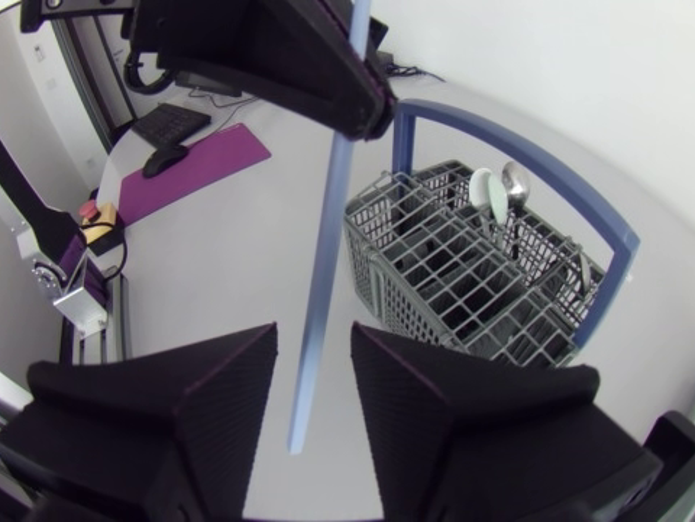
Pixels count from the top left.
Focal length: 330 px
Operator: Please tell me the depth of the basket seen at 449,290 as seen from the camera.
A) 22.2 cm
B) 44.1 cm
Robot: A
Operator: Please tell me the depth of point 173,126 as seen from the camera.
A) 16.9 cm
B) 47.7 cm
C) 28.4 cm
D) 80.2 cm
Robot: D
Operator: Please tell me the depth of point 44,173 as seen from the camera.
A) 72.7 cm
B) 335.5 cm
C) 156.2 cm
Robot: C
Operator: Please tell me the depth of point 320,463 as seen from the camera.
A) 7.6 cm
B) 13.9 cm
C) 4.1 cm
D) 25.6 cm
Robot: D
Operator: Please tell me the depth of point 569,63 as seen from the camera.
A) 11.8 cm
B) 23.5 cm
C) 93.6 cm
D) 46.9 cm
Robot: D
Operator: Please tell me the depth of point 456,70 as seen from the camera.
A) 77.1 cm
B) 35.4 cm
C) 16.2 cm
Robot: A
